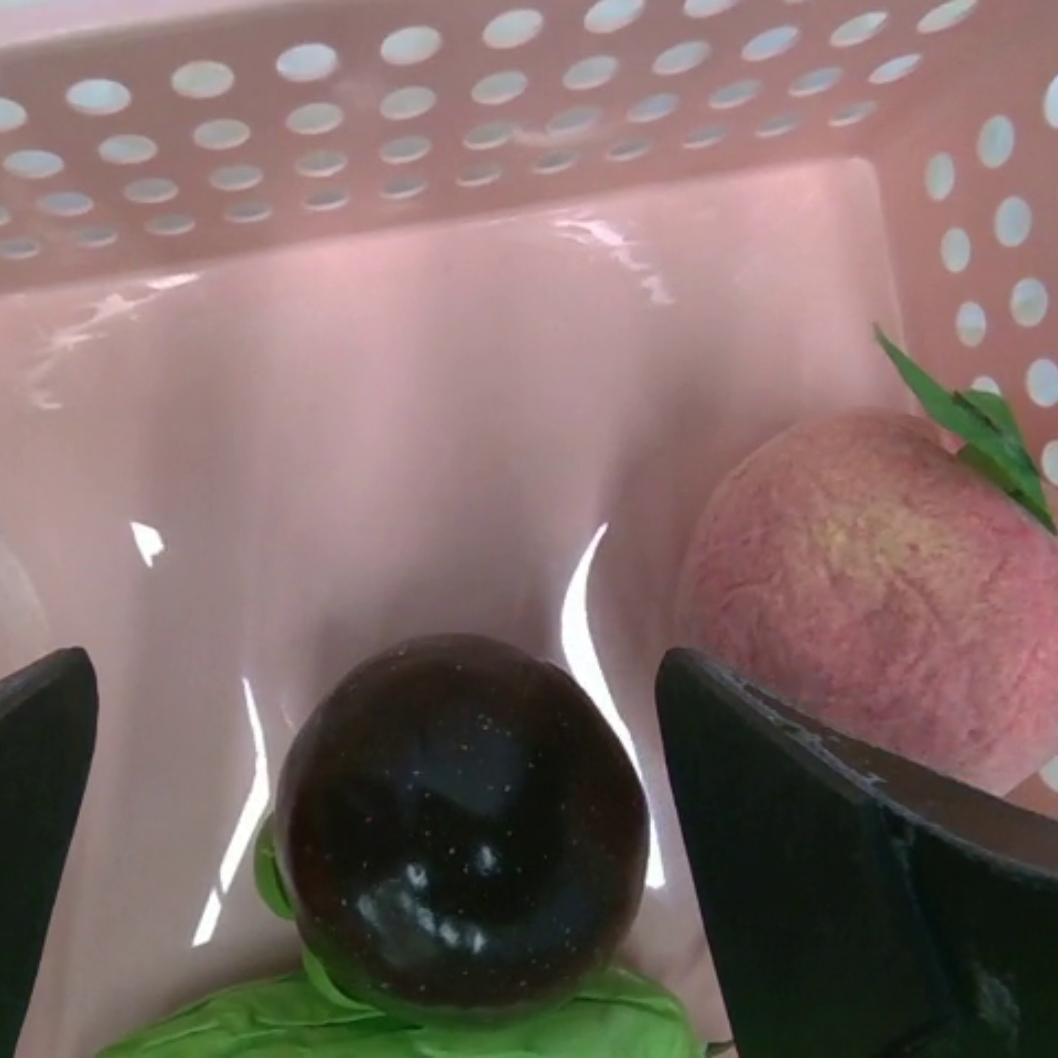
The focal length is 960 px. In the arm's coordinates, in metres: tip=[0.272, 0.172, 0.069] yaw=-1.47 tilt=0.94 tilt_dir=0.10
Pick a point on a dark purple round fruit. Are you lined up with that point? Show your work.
Dark purple round fruit: pixel (461, 805)
Where the gripper would land if lowered straight down: (376, 665)
Offset right in the picture: about 0.013 m
Offset up in the picture: about -0.018 m
Picture right, in the arm's axes = (cos(yaw), sin(yaw)) = (cos(-1.47), sin(-1.47)) = (0.101, -0.995)
Picture up, in the arm's axes = (-sin(yaw), cos(yaw)) = (0.995, 0.101)
Move = offset right * picture right + offset up * picture up = 0.013 * (0.101, -0.995) + (-0.018) * (0.995, 0.101) = (-0.017, -0.015) m
Target = tip + move = (0.272, 0.172) + (-0.017, -0.015) = (0.255, 0.157) m
Distance to move = sqrt((-0.017)^2 + (-0.015)^2) = 0.023 m
Lined up (within 0.02 m)? 0.023 >= 0.02, so no
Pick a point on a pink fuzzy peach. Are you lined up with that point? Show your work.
Pink fuzzy peach: pixel (935, 622)
Where the gripper would land if lowered straight down: (376, 665)
Offset right in the picture: about 0.078 m
Offset up in the picture: about 0.008 m
Picture right, in the arm's axes = (cos(yaw), sin(yaw)) = (cos(-1.47), sin(-1.47)) = (0.101, -0.995)
Picture up, in the arm's axes = (-sin(yaw), cos(yaw)) = (0.995, 0.101)
Move = offset right * picture right + offset up * picture up = 0.078 * (0.101, -0.995) + 0.008 * (0.995, 0.101) = (0.016, -0.077) m
Target = tip + move = (0.272, 0.172) + (0.016, -0.077) = (0.288, 0.095) m
Distance to move = sqrt(0.016^2 + (-0.077)^2) = 0.079 m
Lined up (within 0.02 m)? 0.079 >= 0.02, so no
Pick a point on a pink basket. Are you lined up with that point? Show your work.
Pink basket: pixel (223, 340)
Where the gripper would land if lowered straight down: (376, 665)
Offset right in the picture: about -0.034 m
Offset up in the picture: about 0.065 m
Picture right, in the arm's axes = (cos(yaw), sin(yaw)) = (cos(-1.47), sin(-1.47)) = (0.101, -0.995)
Picture up, in the arm's axes = (-sin(yaw), cos(yaw)) = (0.995, 0.101)
Move = offset right * picture right + offset up * picture up = -0.034 * (0.101, -0.995) + 0.065 * (0.995, 0.101) = (0.061, 0.040) m
Target = tip + move = (0.272, 0.172) + (0.061, 0.040) = (0.333, 0.212) m
Distance to move = sqrt(0.061^2 + 0.040^2) = 0.073 m
Lined up (within 0.02 m)? 0.073 >= 0.02, so no
